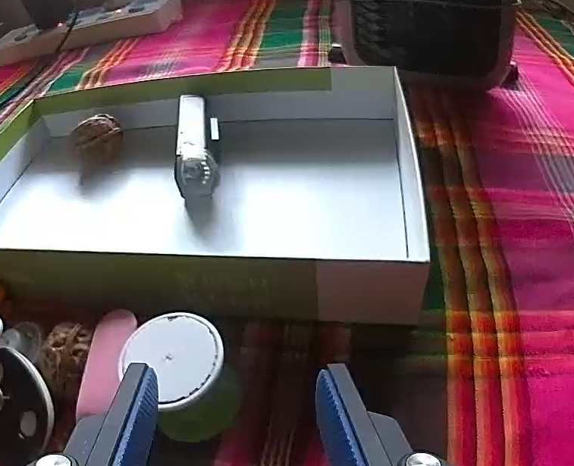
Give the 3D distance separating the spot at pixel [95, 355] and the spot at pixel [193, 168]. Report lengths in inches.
About 4.1 in.

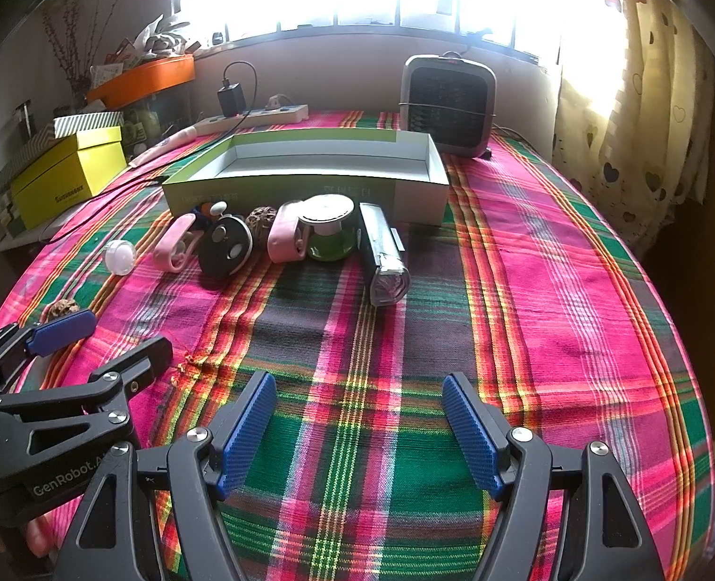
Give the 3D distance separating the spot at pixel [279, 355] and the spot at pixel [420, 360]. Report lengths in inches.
About 2.6 in.

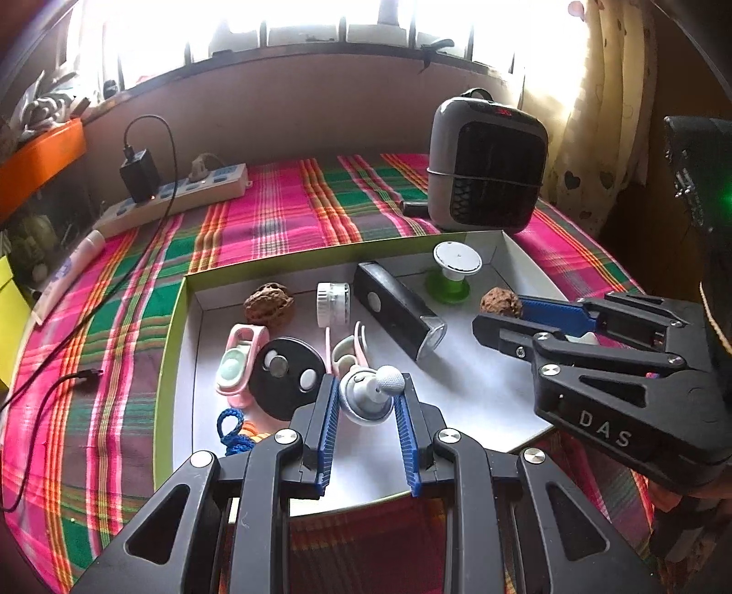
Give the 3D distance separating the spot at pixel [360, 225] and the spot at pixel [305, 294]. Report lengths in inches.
About 4.2 in.

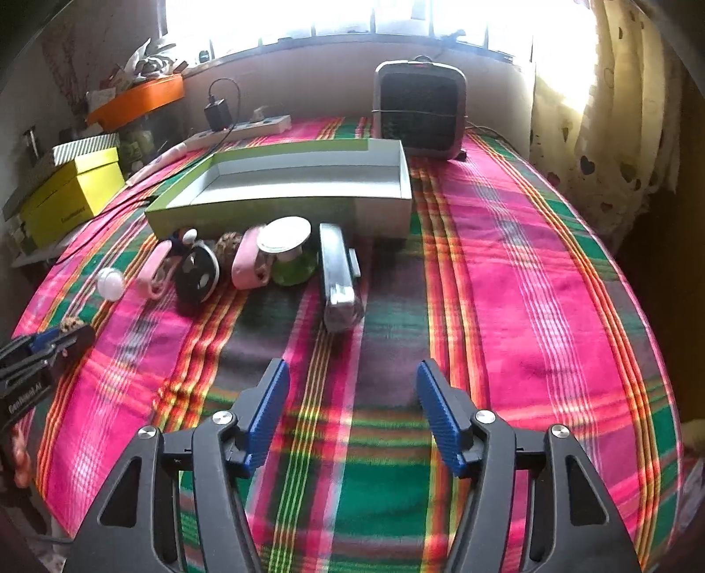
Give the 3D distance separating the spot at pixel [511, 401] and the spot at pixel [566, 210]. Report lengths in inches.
About 10.8 in.

